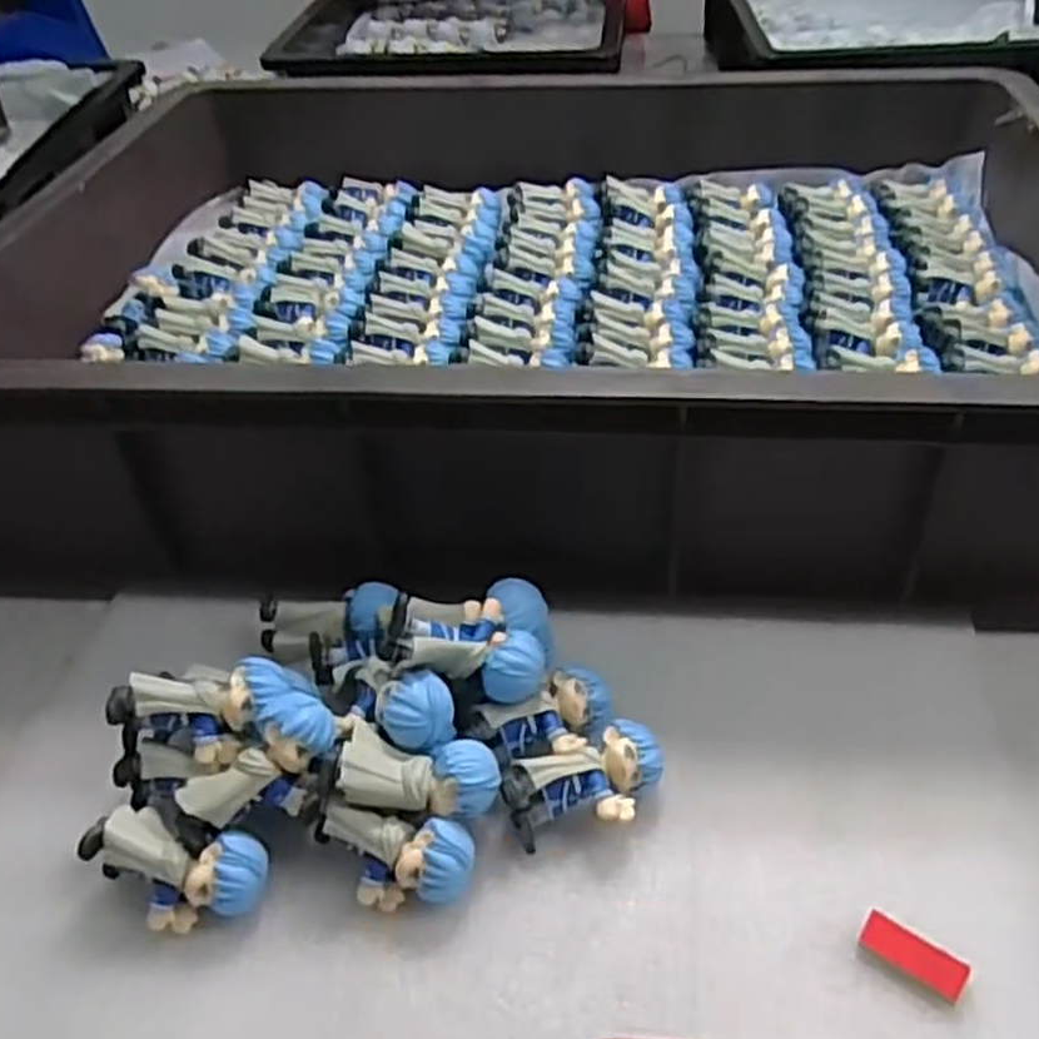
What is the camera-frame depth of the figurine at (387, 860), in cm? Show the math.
Edge pixels: (314, 835), (474, 863)
Actual size across the view ≈ 5.8 cm
Size in the image = √((474 − 314)² + (863 − 835)²) = 162 px
Focal length ≈ 930 px
Depth = focal length × actual size ÷ size in the image = 930 × 5.8 ÷ 162 = 33.3 cm
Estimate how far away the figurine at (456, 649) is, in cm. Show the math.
Edge pixels: (383, 651), (546, 651)
Actual size across the view ≈ 6.3 cm
Size in the image = 546 − 383 = 163 px
Depth = focal length × actual size ÷ size in the image = 930 × 6.3 ÷ 163 = 35.9 cm
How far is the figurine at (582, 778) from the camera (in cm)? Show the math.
Edge pixels: (509, 817), (661, 753)
Actual size across the view ≈ 6.2 cm
Size in the image = √((661 − 509)² + (817 − 753)²) = 165 px
Depth = focal length × actual size ÷ size in the image = 930 × 6.2 ÷ 165 = 34.9 cm
